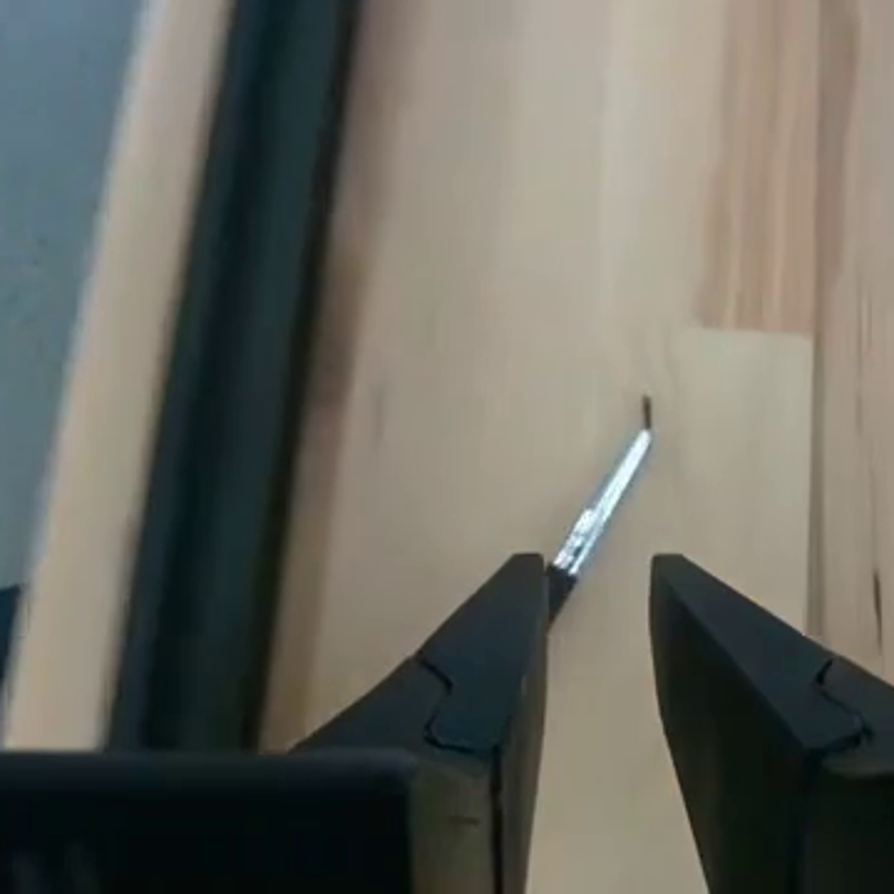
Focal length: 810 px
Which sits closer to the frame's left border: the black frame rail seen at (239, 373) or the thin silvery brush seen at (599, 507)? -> the black frame rail
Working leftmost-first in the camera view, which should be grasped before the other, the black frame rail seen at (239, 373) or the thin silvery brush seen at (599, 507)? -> the black frame rail
